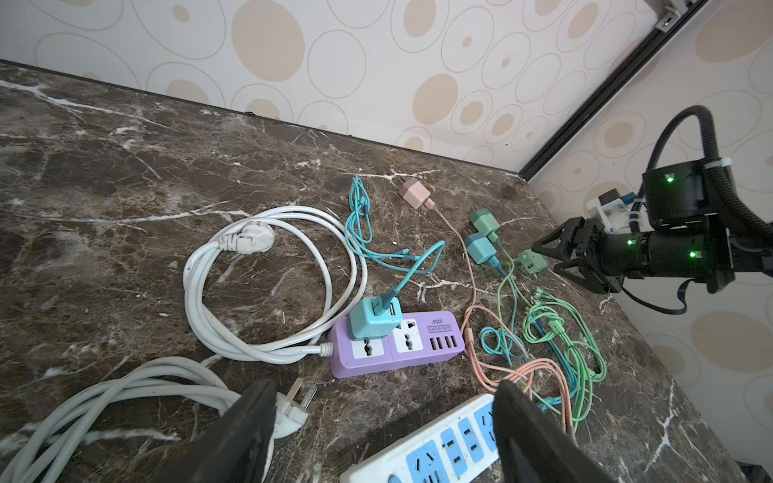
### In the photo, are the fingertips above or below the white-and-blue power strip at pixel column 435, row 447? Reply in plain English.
In the photo, the fingertips are above the white-and-blue power strip at pixel column 435, row 447.

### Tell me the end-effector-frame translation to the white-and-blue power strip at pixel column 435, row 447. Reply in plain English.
The fingertips will meet the white-and-blue power strip at pixel column 435, row 447 after a gripper-frame move of 5.1 centimetres to the right, 18.4 centimetres down and 8.2 centimetres forward.

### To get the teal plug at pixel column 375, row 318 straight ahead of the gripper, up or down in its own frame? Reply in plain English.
To aim directly at the teal plug at pixel column 375, row 318, the end effector must shift, in its own frame, down.

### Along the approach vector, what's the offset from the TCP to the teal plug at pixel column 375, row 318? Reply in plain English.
The axial distance from the jaws to the teal plug at pixel column 375, row 318 is 12.9 centimetres.

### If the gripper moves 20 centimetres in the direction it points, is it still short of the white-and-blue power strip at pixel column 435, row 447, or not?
No

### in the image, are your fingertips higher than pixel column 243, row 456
Yes.

